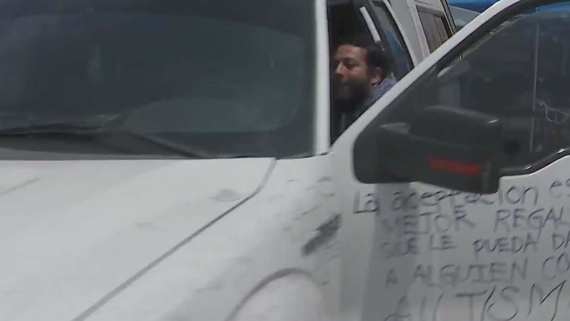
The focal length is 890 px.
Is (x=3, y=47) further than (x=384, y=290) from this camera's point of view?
Yes

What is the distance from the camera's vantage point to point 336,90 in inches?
114

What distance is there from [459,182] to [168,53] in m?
1.04

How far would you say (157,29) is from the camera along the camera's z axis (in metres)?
2.85

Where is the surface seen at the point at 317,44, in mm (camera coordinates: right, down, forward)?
(100, -354, 2743)

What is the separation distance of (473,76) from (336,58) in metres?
0.59

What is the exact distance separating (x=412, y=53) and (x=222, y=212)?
2.11m

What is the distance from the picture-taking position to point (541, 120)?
2721 mm

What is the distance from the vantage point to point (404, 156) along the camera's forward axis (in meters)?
2.31

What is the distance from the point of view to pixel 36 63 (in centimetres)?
283

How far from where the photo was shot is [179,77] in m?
2.68

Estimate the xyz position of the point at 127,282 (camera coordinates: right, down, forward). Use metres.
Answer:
(-0.30, 0.23, 1.70)

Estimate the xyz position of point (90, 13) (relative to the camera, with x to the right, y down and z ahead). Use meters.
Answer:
(-0.65, -0.49, 3.01)

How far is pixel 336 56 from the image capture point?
311 cm

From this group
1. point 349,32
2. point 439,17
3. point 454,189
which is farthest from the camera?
point 439,17

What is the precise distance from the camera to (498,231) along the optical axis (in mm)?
2560

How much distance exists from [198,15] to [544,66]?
3.63 ft

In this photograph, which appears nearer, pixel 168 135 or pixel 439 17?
pixel 168 135

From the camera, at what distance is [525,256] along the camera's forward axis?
103 inches

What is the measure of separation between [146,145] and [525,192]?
3.57ft

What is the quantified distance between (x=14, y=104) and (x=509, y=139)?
1.47 m

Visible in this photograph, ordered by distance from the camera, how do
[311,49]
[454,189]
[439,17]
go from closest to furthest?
1. [454,189]
2. [311,49]
3. [439,17]
